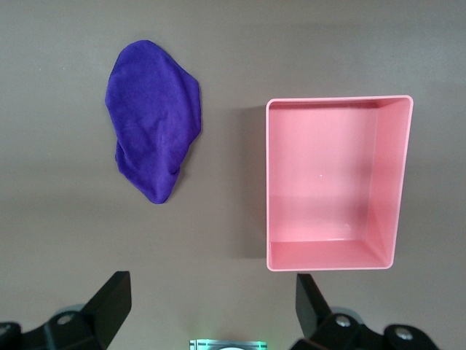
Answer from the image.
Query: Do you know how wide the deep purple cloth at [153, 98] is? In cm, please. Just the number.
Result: 18.8
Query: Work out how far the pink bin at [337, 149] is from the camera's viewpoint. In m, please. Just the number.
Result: 0.574
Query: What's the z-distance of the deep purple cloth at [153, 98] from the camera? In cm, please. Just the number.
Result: 56.0
